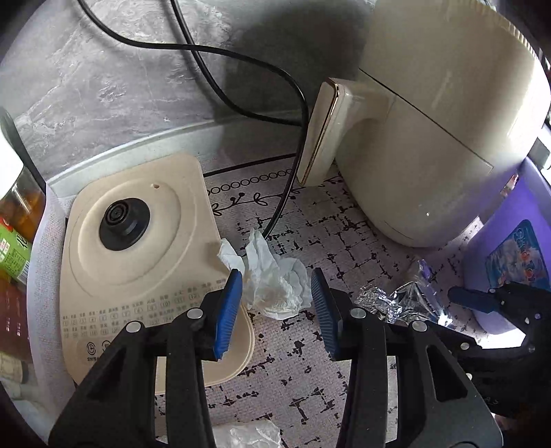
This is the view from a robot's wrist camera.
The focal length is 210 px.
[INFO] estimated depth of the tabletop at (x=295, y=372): 13.1 centimetres
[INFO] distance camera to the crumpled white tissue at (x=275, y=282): 14.0 centimetres
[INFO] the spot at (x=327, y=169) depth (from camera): 19.9 centimetres
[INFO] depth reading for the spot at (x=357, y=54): 20.5 centimetres
